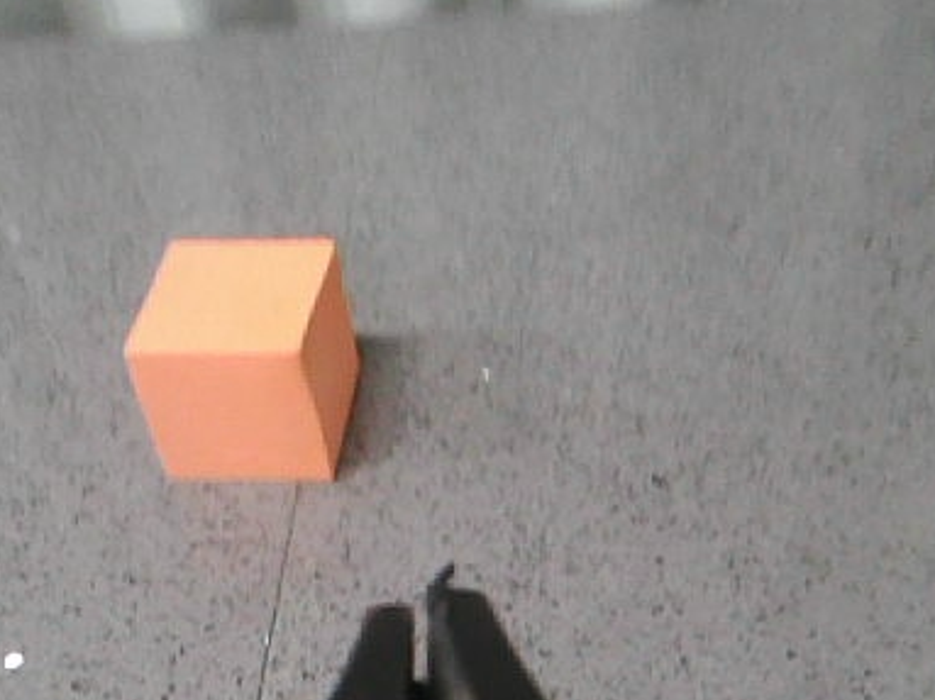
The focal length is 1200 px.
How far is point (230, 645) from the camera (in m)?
0.37
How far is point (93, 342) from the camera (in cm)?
48.9
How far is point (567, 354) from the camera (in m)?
0.45
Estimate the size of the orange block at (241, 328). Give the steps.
Actual size ≈ 8.4 cm
Opposite edges: (241, 240), (241, 479)
Size in pixels = 479 - 240 = 239 px
